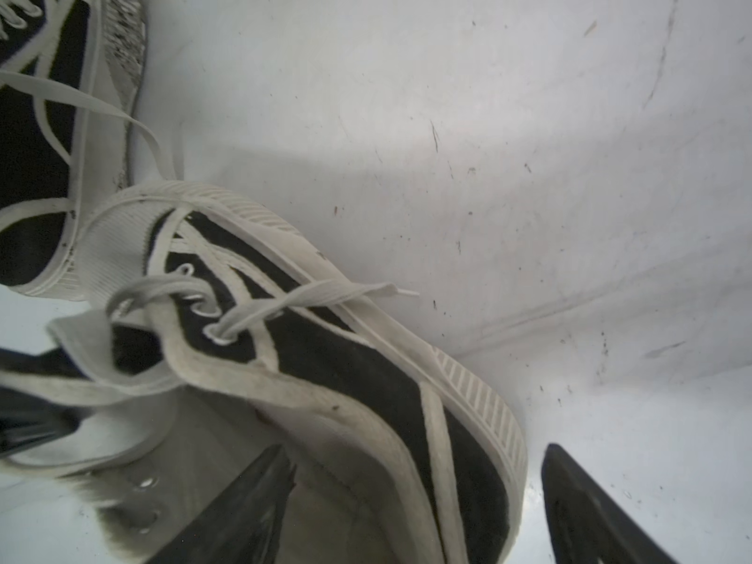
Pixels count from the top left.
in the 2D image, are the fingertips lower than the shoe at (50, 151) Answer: yes
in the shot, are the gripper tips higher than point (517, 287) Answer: no
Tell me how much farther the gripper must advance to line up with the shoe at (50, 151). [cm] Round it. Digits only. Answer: 15
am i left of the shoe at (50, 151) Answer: no
